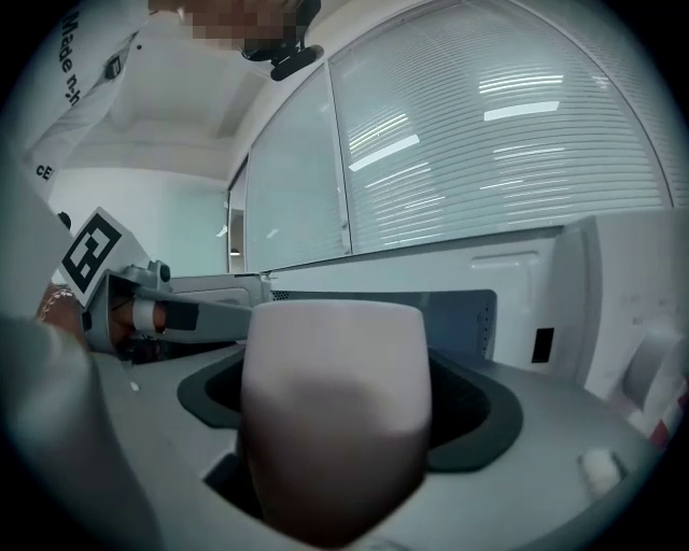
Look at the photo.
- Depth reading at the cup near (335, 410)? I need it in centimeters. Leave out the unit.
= 5.0
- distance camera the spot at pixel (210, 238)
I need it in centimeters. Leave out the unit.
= 199.5
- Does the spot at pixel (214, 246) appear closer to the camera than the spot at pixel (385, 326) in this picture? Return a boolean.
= false
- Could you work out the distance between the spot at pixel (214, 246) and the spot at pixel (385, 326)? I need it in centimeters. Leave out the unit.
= 282.1
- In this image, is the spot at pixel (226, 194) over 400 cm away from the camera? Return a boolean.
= false
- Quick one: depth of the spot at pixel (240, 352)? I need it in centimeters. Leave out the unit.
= 6.6
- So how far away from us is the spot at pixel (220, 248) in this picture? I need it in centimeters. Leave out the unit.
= 210.3
